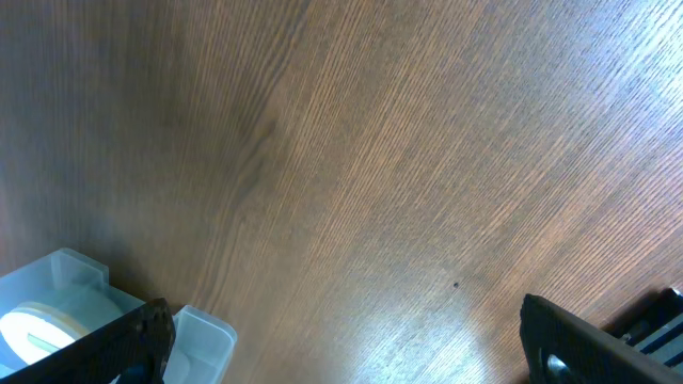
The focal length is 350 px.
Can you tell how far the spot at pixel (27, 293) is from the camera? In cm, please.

39.8

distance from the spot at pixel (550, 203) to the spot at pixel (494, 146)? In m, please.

0.059

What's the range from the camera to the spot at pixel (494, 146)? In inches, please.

9.5

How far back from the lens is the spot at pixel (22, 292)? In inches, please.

15.6

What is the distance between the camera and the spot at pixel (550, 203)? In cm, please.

24.8

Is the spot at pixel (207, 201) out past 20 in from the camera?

no

